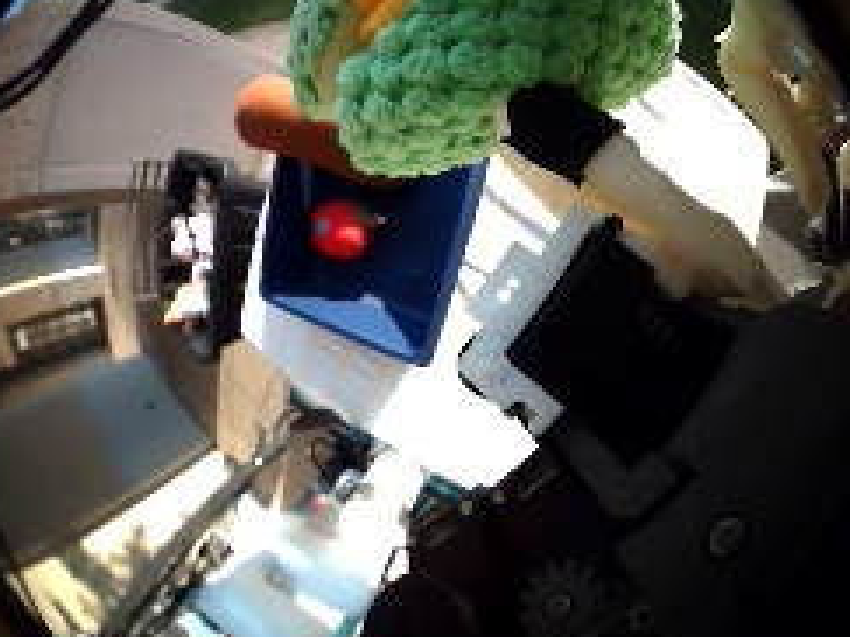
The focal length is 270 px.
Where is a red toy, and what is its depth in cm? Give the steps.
Location: (344, 232)
Edges: (344, 201), (344, 260)
Span in pixels = 260 - 201 = 59 px
True span ≈ 7.1 cm
Depth = focal length · true span / span in pixels = 270 · 7.1 / 59 = 32.5 cm
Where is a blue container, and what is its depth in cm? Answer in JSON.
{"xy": [386, 288], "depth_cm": 36.3}
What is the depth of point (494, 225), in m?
0.302
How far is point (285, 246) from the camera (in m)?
0.337
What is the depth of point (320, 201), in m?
0.364
